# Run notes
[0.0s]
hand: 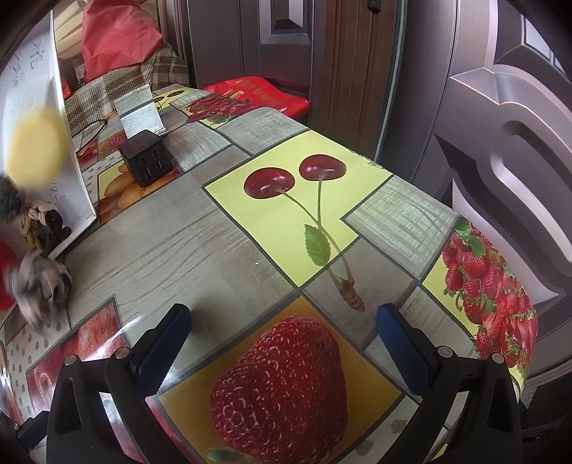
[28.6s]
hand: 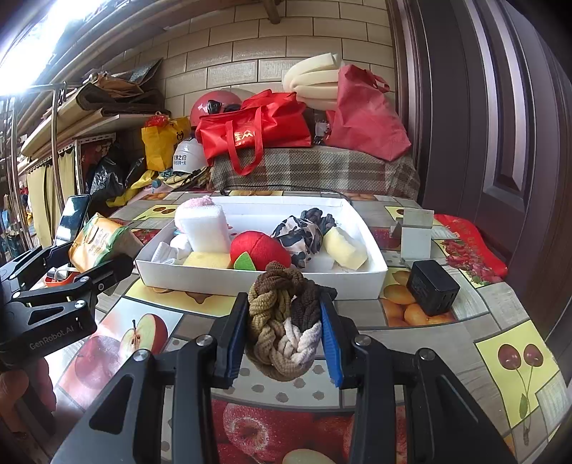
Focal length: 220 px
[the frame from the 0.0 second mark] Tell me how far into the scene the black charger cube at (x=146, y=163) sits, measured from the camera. 0.164 m
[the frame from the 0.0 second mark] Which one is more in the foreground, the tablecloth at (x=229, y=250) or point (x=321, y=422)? point (x=321, y=422)
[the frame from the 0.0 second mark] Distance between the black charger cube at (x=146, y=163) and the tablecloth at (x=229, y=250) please 0.124 m
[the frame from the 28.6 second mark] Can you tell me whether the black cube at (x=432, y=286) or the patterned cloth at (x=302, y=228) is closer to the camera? the black cube
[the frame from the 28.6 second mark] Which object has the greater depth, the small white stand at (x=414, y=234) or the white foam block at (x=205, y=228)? the small white stand
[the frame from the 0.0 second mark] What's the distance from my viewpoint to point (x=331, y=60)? 0.237 m
